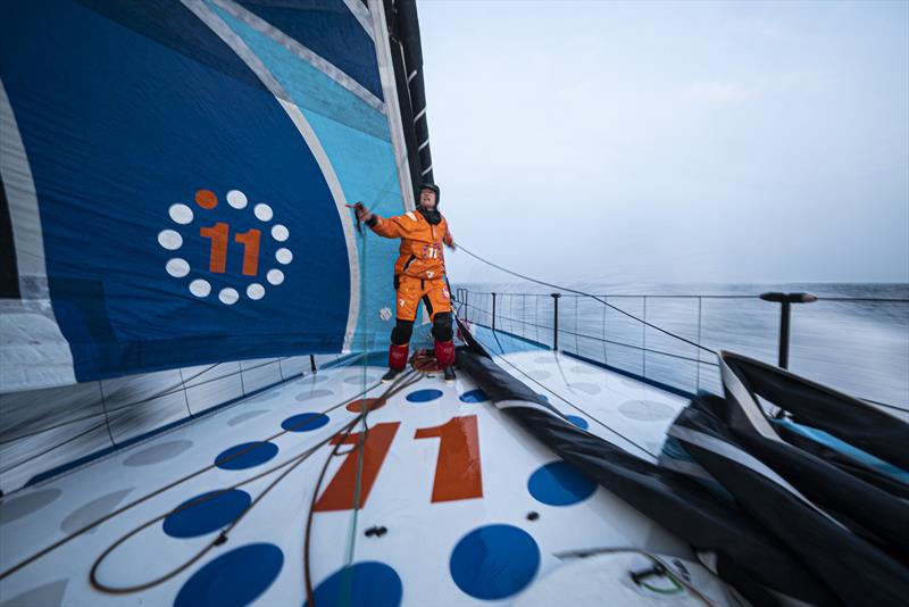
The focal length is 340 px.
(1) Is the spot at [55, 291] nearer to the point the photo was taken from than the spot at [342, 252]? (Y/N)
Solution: Y.
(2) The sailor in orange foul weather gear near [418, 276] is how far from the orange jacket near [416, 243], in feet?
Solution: Approximately 1.0 feet.
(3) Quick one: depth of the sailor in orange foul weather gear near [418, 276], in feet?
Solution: Approximately 10.1 feet.
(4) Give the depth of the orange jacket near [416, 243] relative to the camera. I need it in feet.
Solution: Approximately 9.8 feet.
